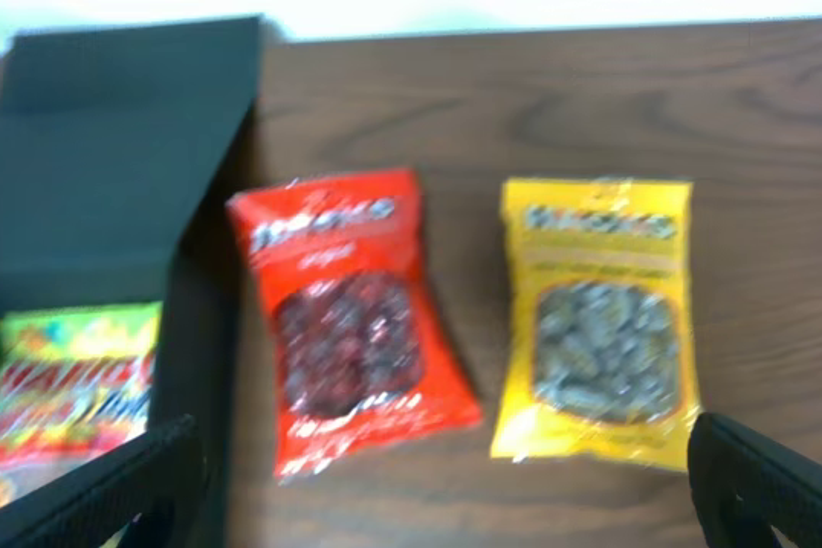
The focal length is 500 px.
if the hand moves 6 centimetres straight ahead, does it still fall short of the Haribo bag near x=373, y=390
Yep
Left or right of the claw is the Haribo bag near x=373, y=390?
Left
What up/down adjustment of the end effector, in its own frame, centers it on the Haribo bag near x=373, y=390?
Down: 9.5 centimetres
